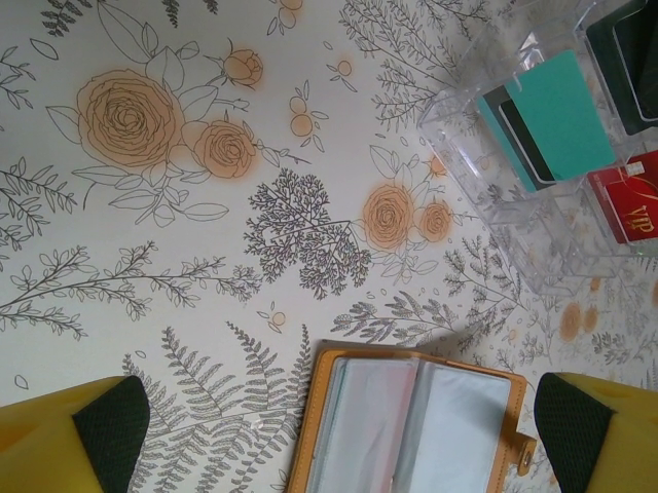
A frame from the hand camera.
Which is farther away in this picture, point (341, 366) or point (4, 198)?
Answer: Point (341, 366)
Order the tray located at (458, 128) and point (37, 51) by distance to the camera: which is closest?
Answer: Point (37, 51)
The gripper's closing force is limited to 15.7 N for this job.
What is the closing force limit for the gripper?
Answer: The closing force limit is 15.7 N.
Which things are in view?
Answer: Clear organizer, cards, tan-edged holder, gripper fingers, floral surface
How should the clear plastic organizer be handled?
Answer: Grip it gently and keep it level so the cards don't slide out.
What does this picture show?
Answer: A gripper's view looks down on a floral-patterned surface with an open tan-edged card holder and a clear plastic organizer holding cards.
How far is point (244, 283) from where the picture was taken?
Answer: Roughly 20.1 cm
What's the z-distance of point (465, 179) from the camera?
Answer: Roughly 27.8 cm
